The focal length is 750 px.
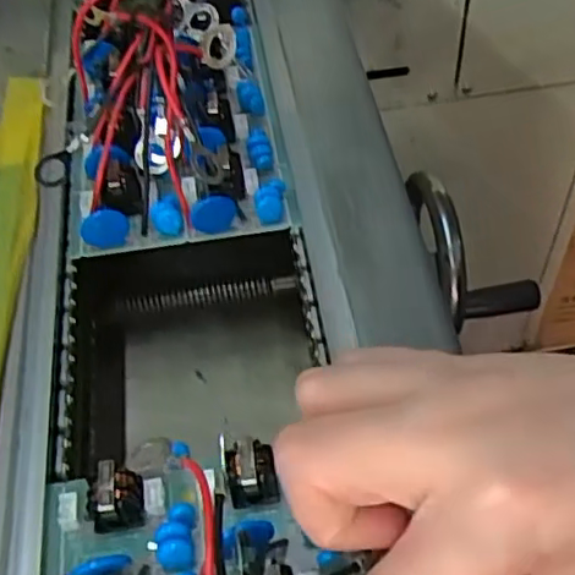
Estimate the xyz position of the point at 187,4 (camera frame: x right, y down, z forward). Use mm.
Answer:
(-42, -118, 320)

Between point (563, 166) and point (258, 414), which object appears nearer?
point (258, 414)

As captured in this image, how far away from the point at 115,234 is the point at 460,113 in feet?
1.635

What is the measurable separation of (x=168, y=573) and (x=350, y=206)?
0.535 feet

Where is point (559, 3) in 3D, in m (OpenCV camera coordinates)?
(0.235, -0.246, 0.654)

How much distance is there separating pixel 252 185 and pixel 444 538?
21.1 cm

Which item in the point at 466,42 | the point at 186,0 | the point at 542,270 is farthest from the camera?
the point at 542,270

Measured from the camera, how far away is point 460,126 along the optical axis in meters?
0.751

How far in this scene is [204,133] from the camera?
0.334 m

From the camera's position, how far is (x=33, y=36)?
424 millimetres

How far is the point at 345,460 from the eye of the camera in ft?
0.558

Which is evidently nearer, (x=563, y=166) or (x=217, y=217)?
(x=217, y=217)

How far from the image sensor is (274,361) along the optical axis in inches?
15.86

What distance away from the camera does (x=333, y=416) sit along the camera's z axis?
0.178 meters

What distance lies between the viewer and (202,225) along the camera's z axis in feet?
1.055

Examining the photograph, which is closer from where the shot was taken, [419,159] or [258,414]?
[258,414]

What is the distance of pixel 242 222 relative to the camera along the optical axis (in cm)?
32.9

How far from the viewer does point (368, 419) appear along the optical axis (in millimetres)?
177

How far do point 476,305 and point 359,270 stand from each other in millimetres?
160

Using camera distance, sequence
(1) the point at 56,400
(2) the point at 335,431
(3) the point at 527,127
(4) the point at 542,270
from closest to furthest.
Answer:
(2) the point at 335,431
(1) the point at 56,400
(3) the point at 527,127
(4) the point at 542,270

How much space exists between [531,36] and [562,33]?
0.031 m

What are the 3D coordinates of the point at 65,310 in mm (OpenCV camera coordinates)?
(-91, 9, 310)
